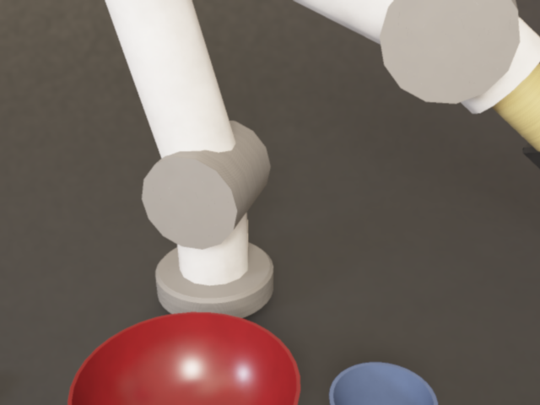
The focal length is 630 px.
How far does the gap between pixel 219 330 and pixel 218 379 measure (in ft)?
0.152

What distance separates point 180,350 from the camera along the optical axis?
604 millimetres

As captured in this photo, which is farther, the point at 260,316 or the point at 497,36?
the point at 260,316

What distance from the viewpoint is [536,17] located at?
222.4 cm

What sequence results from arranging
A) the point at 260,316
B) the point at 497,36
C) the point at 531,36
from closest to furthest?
1. the point at 497,36
2. the point at 531,36
3. the point at 260,316

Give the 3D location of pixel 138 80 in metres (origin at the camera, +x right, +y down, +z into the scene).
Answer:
(-0.132, -0.123, 0.627)

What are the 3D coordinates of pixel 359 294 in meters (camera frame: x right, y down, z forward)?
(0.108, 0.111, 0.751)

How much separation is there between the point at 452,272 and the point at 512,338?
0.131m

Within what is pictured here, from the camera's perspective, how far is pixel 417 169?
3.530ft

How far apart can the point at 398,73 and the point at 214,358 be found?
1.030 feet

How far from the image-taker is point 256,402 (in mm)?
572

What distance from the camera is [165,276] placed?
72.8 cm

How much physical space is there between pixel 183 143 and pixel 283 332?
0.235 metres

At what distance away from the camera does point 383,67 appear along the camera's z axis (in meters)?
1.666

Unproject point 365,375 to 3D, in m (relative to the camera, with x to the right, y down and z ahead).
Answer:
(0.078, 0.141, 0.512)

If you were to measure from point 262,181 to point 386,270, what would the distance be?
0.209 m

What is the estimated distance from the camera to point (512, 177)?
3.416ft

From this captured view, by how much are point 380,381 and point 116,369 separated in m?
0.238

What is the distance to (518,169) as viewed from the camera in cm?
107.1

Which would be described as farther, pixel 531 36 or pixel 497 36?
pixel 531 36

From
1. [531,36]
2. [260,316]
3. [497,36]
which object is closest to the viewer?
[497,36]

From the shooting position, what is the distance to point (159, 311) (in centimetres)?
72.5
